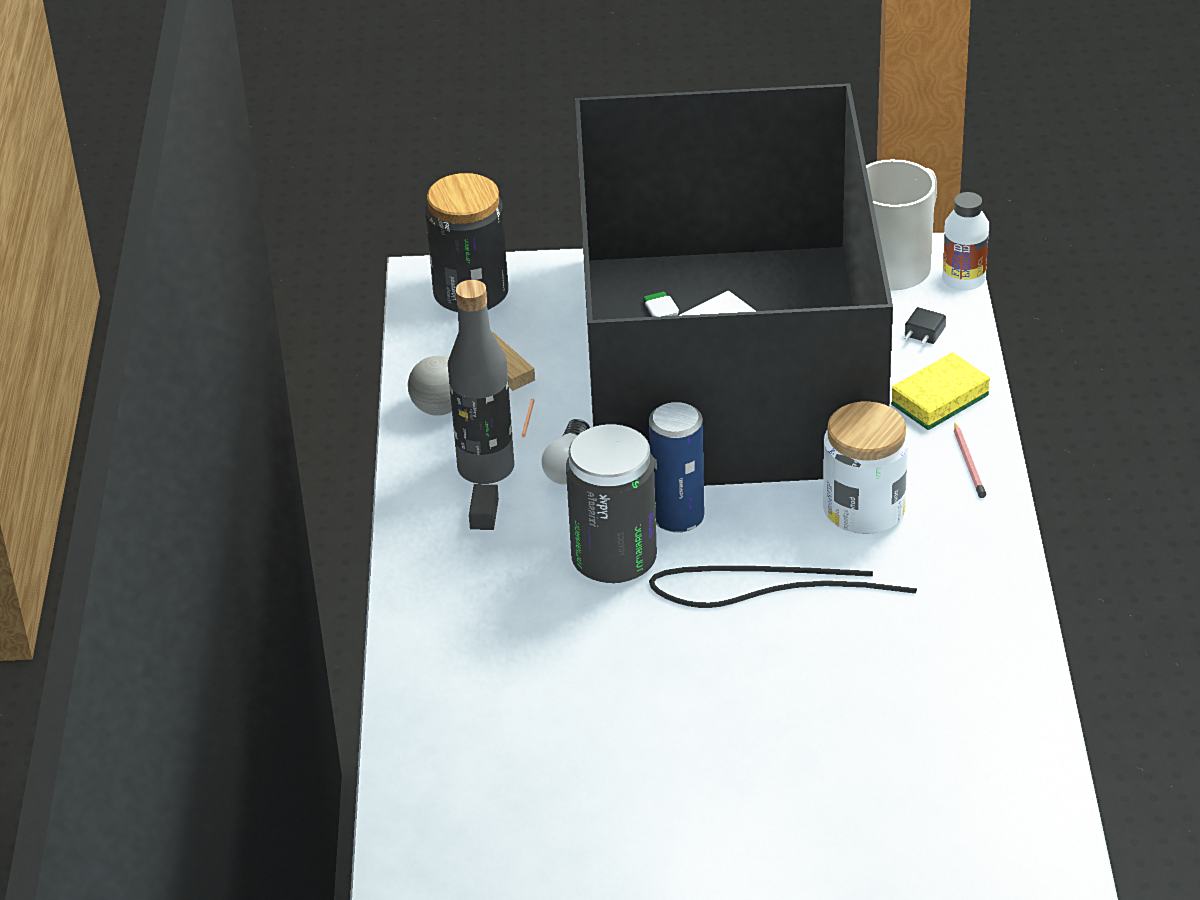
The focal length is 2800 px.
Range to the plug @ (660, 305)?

3.11 meters

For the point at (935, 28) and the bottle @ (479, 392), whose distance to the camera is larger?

The point at (935, 28)

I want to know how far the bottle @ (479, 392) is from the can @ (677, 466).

0.22 meters

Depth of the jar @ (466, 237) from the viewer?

3.05 meters

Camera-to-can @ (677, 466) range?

2.78 meters

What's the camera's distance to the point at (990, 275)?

4.58 meters

